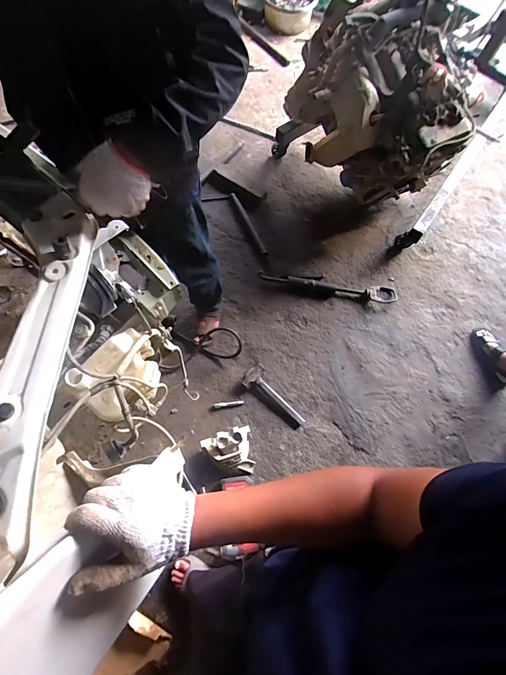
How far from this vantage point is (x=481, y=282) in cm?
174.4

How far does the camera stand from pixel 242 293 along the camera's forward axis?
1646 millimetres

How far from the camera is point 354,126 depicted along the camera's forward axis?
144.6 centimetres

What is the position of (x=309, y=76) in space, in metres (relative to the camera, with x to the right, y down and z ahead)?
(0.268, -1.229, 1.671)

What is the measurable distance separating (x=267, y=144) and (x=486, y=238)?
1328mm

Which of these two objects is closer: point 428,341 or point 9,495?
point 9,495

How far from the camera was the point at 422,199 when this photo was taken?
2043 mm

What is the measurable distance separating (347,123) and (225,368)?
1.133m

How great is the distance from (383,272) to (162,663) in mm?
1795

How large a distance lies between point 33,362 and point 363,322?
4.666 feet

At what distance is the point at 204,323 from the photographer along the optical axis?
5.002 ft

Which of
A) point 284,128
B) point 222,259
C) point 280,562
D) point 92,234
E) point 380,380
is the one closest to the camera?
point 280,562

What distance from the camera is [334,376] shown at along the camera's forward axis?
151.4cm

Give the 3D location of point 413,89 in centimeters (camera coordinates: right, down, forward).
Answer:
(62.4, -96.6, 138.4)

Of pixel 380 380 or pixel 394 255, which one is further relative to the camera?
pixel 394 255

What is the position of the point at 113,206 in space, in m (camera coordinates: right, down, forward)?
(-0.212, -0.198, 0.539)

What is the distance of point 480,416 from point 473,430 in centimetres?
6.2

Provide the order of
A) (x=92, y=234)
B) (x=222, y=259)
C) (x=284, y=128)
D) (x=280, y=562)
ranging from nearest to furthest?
(x=280, y=562) < (x=92, y=234) < (x=222, y=259) < (x=284, y=128)

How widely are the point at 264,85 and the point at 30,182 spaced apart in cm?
239.3

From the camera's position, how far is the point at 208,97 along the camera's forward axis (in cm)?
51.7

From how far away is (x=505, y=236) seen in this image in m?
1.980

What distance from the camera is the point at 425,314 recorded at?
165.3cm

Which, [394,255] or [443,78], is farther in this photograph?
[394,255]
